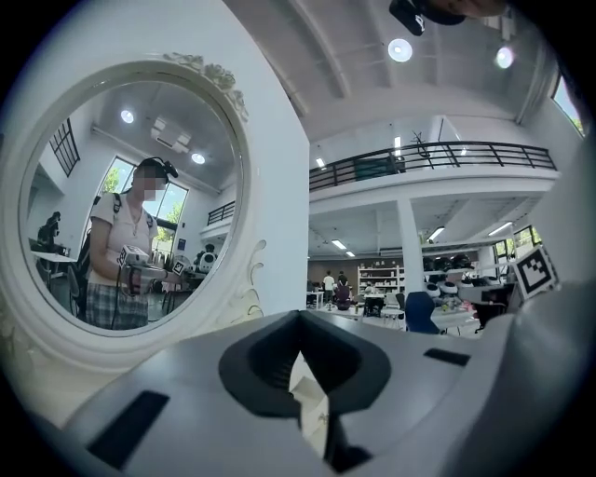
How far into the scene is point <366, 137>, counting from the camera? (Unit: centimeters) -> About 328.9 centimeters.
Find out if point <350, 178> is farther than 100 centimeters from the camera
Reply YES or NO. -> YES.
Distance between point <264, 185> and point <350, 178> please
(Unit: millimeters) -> About 2905 millimeters.
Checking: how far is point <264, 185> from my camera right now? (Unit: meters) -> About 0.421 meters.
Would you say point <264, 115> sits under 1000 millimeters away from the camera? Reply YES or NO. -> YES.
